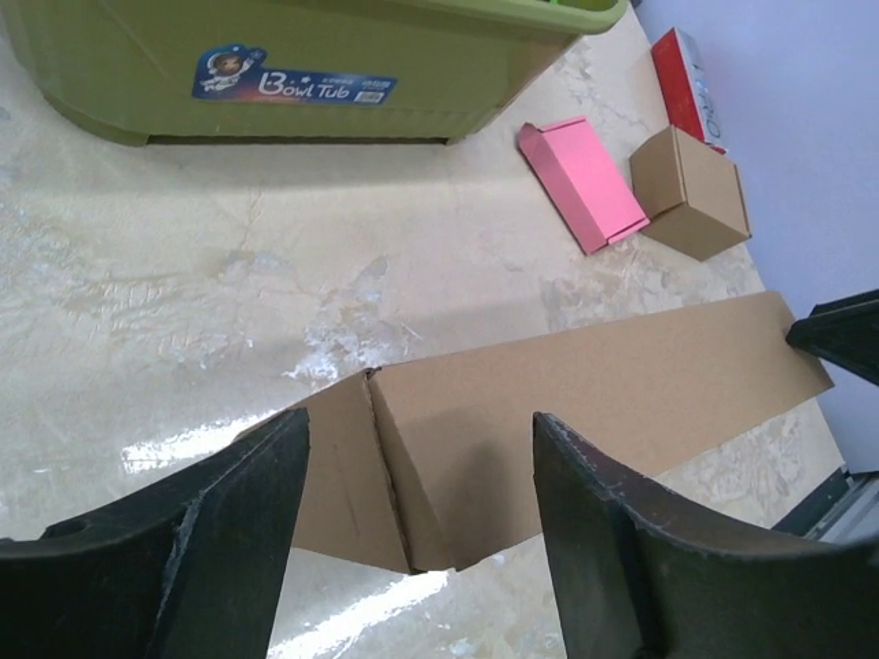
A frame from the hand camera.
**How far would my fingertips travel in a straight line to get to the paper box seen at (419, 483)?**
1.7 cm

